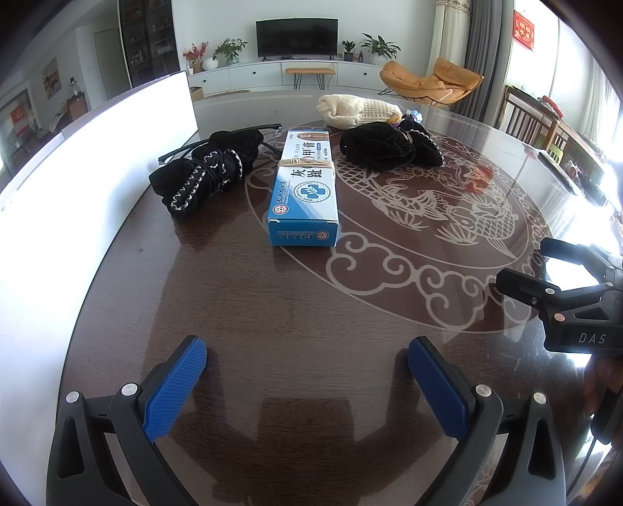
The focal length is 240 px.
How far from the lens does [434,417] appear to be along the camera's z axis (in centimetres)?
9.0

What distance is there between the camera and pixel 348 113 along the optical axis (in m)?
0.233

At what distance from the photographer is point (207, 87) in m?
2.027

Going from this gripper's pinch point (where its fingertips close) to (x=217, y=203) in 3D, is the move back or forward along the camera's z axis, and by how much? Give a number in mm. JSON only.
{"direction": "forward", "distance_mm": 48}

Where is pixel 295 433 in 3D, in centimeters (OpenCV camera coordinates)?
(-0.4, 7.4, 9.0)

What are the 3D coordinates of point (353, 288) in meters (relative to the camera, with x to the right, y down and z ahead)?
(0.027, 0.010, 0.134)

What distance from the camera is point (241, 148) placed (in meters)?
0.173

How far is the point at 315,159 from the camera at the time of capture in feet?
0.568

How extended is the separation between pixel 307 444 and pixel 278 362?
0.043 metres

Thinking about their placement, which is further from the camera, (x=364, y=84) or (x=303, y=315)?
(x=364, y=84)

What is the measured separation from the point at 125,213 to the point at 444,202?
0.291 m

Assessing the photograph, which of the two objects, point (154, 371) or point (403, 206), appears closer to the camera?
point (154, 371)

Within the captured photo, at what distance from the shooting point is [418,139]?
0.197 meters

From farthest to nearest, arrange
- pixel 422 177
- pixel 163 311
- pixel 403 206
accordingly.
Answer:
pixel 422 177 → pixel 403 206 → pixel 163 311

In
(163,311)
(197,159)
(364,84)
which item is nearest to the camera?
(163,311)

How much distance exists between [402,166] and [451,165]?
78mm

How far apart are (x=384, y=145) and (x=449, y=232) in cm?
9.5

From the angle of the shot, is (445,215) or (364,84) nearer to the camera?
(445,215)

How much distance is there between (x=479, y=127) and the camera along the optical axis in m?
0.373

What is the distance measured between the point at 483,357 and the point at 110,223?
290mm

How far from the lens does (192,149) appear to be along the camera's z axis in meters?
0.202

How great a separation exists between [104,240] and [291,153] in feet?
0.570

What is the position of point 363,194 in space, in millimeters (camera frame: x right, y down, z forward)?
(48, -62, 184)

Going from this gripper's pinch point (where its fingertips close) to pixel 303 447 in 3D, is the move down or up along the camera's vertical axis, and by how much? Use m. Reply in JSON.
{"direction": "down", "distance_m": 0.045}

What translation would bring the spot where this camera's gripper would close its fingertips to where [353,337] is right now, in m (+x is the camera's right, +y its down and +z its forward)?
(0.025, -0.001, -0.013)

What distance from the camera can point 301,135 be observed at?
20.1 centimetres

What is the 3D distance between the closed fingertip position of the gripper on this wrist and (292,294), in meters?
0.023
